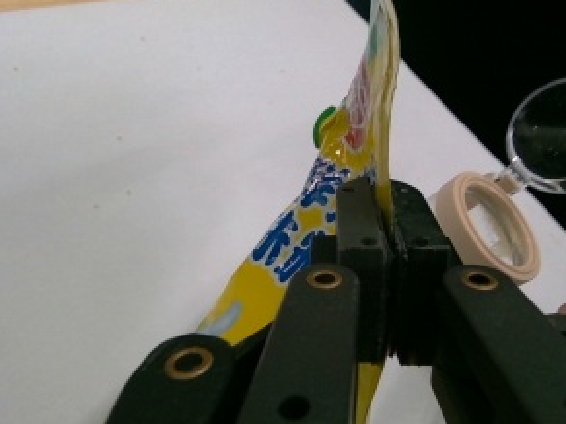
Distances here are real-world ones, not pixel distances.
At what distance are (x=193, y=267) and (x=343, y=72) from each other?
28.7 centimetres

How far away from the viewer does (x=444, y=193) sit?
0.837ft

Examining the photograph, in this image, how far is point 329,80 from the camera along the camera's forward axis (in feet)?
1.372

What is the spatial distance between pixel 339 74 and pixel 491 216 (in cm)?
22.8

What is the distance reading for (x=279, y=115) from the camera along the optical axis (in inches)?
13.83

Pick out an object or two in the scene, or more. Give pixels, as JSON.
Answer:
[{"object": "thin pouch", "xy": [349, 150]}]

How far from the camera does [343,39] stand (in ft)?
1.569

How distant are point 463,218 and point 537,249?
72mm

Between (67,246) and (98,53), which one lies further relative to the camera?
(98,53)

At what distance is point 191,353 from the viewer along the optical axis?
2.48 inches

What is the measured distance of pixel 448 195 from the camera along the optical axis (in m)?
0.251

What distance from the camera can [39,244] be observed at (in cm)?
21.4

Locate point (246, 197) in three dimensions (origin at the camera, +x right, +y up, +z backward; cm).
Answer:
(-2.4, 1.0, -29.0)

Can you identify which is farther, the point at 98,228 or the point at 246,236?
the point at 246,236

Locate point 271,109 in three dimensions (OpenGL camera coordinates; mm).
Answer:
(-9, 84, -351)

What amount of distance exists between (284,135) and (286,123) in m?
0.015

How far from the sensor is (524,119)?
267mm

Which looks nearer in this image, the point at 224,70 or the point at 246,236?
the point at 246,236
